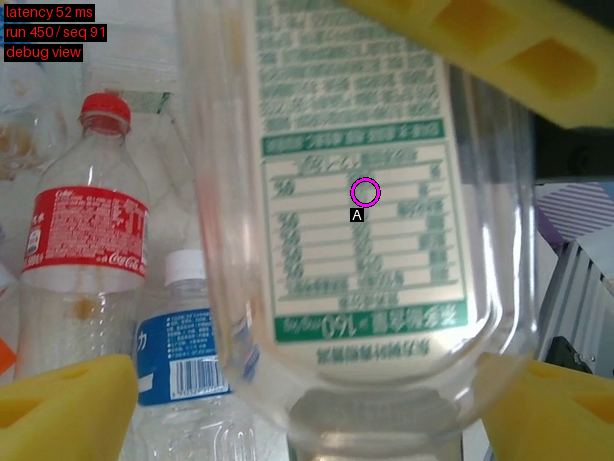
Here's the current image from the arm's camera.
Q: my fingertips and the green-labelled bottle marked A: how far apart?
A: 2.1 inches.
